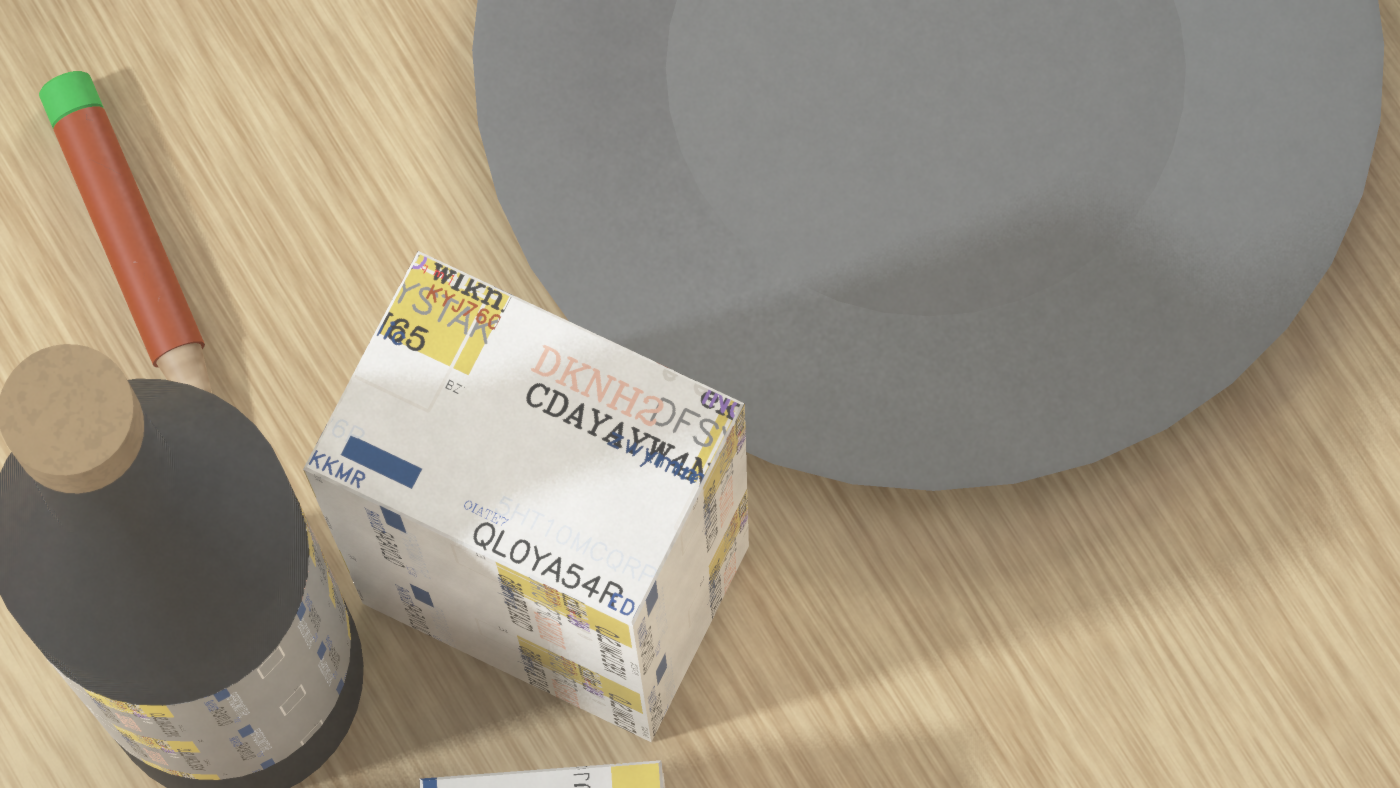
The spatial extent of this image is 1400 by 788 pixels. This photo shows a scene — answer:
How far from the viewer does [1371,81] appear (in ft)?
4.136

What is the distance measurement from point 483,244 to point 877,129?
122 mm

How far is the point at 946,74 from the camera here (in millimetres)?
1281

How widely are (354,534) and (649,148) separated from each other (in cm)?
18.7

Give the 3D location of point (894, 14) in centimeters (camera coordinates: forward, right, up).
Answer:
(128.6, 5.8, 11.3)

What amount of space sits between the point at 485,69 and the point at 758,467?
0.142 meters

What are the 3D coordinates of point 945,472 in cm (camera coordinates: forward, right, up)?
(123.4, 7.0, -2.2)

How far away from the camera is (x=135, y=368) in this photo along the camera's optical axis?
1.266 metres

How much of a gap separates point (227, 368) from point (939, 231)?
0.213 metres

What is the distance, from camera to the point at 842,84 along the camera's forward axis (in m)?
1.281

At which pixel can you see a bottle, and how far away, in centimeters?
(171, 575), 102.5 centimeters

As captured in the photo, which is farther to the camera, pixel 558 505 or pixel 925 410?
pixel 925 410

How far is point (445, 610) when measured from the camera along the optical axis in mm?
1188

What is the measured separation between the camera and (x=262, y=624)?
1.063 metres

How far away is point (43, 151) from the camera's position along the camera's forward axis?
1284mm

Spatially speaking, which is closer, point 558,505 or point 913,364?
point 558,505

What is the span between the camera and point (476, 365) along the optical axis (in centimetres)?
109.4

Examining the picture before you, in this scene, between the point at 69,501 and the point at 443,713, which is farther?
the point at 443,713
